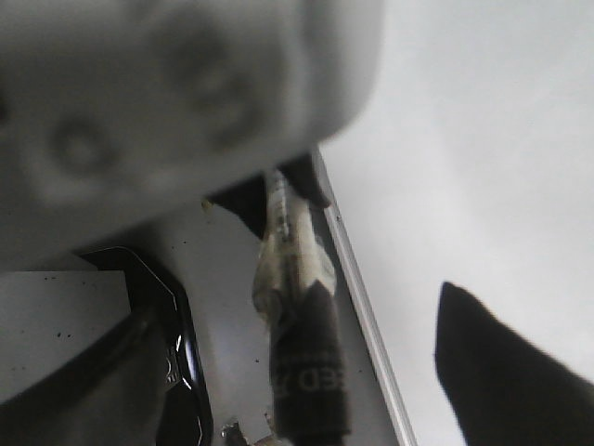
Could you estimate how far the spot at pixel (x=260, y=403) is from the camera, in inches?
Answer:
40.5
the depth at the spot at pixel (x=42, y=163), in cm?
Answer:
12.9
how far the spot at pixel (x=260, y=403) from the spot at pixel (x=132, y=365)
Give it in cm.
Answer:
100.8
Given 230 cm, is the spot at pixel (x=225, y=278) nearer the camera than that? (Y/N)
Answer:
Y
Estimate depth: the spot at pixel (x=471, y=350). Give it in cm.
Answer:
10.3
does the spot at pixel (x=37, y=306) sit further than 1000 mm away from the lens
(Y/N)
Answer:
N
